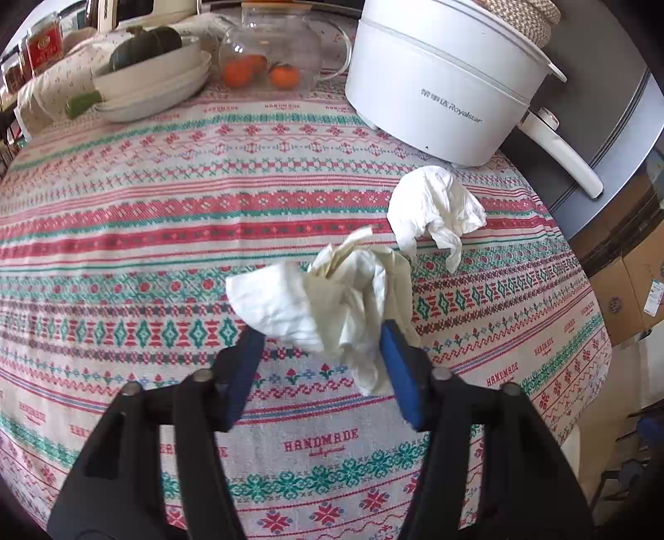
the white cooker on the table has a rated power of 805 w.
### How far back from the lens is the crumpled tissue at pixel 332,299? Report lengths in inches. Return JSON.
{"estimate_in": 4.0}

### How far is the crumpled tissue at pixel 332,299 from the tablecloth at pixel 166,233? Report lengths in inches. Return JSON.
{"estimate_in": 5.0}

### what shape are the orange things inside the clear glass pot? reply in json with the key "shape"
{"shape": "round"}

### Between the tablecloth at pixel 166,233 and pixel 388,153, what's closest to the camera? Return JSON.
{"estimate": "tablecloth at pixel 166,233"}

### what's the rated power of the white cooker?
805 w

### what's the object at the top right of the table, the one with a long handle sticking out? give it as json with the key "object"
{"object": "white electric cooking pot"}

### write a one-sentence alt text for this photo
a black gripper with blue fingertips reaches towards crumpled white tissues on a patterned tablecloth, with a white cooking pot and a glass pot behind.

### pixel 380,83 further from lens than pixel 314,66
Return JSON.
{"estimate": false}

